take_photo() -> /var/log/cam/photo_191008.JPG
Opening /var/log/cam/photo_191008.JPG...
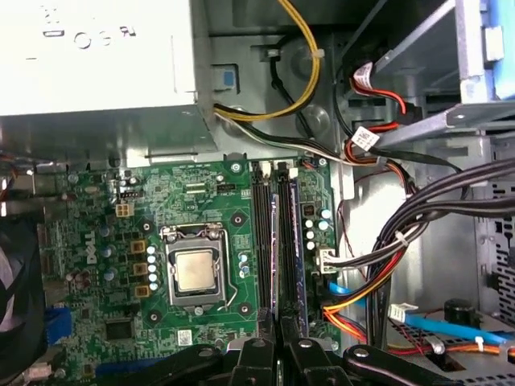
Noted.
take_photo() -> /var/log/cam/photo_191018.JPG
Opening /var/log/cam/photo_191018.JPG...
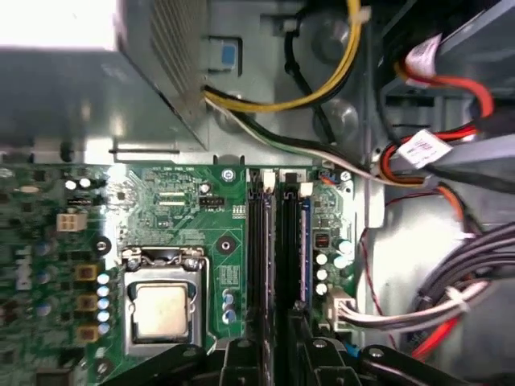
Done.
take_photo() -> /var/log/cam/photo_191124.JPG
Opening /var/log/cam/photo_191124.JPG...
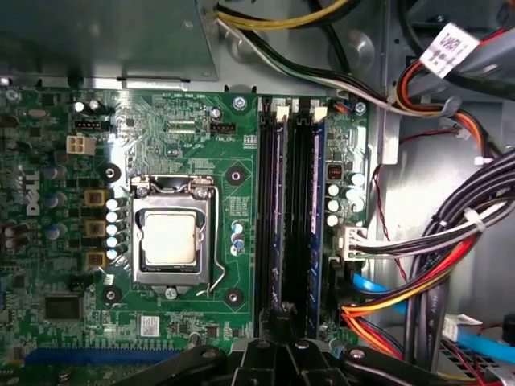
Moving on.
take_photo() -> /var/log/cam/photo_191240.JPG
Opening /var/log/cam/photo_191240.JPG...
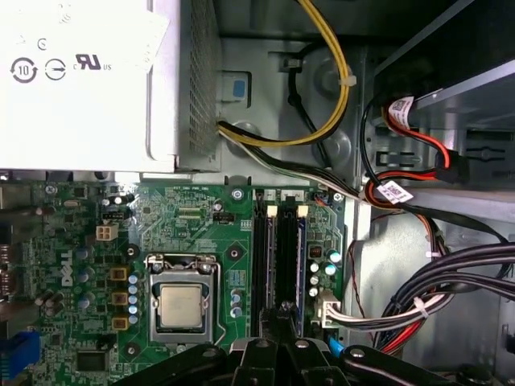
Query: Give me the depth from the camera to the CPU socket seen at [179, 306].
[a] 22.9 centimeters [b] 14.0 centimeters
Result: a
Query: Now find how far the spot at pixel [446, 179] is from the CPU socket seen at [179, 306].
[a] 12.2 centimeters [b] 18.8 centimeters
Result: b
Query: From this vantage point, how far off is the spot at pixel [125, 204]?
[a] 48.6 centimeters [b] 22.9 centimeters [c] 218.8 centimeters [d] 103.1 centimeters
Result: b
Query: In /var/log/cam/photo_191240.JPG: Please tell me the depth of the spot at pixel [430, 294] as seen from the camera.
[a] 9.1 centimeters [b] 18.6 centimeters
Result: b
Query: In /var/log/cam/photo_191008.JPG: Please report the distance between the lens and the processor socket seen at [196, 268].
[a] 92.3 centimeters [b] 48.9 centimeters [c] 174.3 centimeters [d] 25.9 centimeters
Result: d
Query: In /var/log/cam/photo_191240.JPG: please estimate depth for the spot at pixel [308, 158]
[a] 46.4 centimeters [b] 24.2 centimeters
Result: b
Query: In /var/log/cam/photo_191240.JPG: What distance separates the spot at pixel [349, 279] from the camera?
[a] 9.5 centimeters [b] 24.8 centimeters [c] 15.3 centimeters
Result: b
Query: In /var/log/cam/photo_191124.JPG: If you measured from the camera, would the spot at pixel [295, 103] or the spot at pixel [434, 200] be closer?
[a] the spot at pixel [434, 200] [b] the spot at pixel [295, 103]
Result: b
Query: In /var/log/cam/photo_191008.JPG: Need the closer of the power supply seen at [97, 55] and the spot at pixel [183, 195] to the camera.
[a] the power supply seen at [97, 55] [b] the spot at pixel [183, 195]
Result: a
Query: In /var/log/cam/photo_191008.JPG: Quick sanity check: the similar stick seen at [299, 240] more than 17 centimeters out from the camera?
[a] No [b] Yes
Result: b
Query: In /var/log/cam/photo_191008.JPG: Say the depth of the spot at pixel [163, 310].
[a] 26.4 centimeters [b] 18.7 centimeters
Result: a
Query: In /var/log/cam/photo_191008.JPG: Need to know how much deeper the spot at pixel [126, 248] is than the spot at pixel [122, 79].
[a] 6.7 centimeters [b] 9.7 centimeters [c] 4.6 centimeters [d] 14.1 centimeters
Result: d
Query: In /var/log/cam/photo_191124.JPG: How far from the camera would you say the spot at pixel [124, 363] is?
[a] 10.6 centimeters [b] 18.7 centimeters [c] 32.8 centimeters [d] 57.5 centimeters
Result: b
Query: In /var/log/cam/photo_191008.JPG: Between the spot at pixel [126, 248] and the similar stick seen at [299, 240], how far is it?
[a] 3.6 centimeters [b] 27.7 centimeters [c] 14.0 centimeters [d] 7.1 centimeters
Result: c
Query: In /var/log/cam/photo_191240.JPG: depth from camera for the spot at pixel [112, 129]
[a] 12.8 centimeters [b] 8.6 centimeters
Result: b
